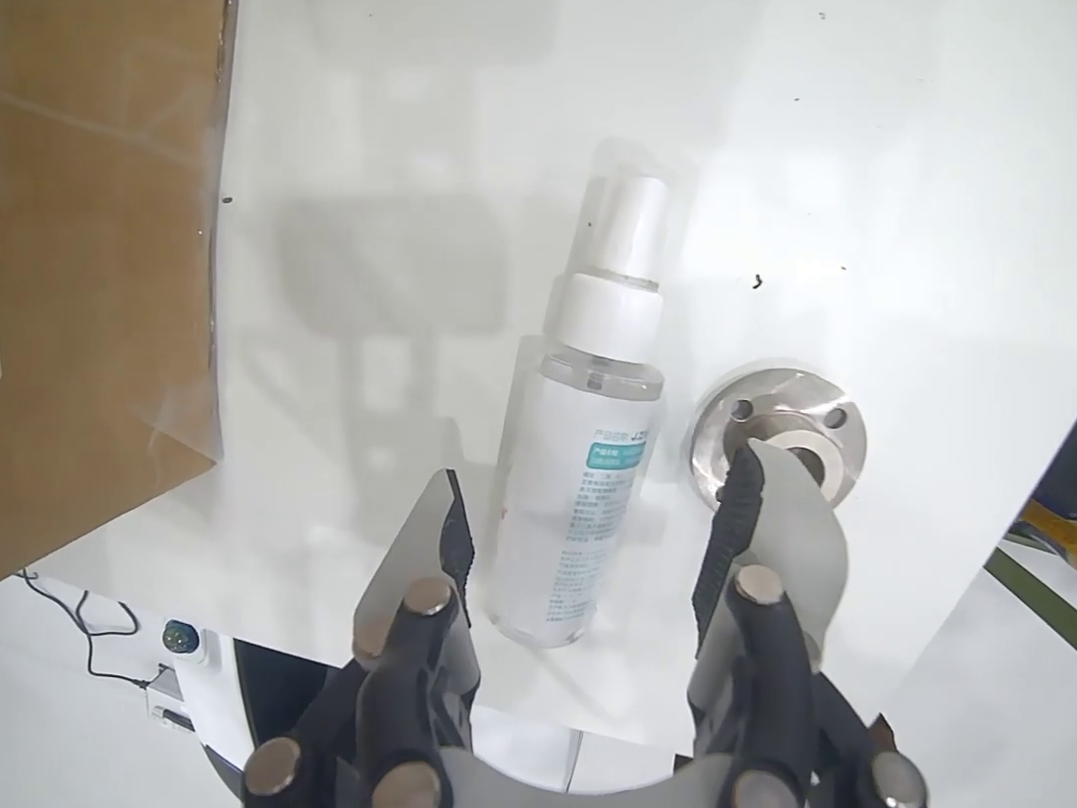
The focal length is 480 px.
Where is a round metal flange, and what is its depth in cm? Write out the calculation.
Location: (788, 408)
Edge pixels: (690, 438), (865, 434)
Size in pixels = √((865 - 690)² + (438 - 434)²) = 175 px
Real size ≈ 5.7 cm
Depth = focal length × real size / size in pixels = 480 × 5.7 / 175 = 15.6 cm
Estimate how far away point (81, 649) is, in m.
1.12
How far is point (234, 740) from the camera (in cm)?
66.0
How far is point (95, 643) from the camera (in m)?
1.10
